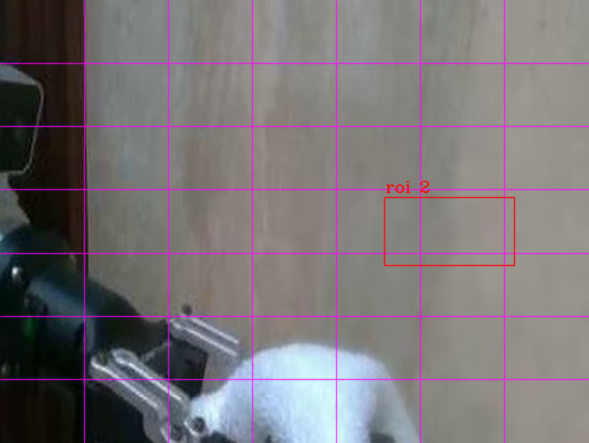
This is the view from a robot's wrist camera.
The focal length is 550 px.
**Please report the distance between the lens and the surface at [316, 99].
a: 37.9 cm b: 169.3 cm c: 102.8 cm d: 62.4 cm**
a

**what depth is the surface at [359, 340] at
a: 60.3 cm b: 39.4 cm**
b

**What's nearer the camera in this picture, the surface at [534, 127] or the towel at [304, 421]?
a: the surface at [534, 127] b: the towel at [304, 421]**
b

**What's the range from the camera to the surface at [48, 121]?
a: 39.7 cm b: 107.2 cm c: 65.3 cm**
a

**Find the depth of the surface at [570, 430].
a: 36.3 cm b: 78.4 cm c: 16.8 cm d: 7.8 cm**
a

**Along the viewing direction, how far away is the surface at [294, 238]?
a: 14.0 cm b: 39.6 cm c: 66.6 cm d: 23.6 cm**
b

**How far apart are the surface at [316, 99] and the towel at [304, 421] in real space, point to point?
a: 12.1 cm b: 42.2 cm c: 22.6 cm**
c

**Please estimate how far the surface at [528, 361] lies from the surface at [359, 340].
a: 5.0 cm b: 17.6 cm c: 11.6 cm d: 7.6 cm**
c

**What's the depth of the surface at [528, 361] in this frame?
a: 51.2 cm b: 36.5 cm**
b

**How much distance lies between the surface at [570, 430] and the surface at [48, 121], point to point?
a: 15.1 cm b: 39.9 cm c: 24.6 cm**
b

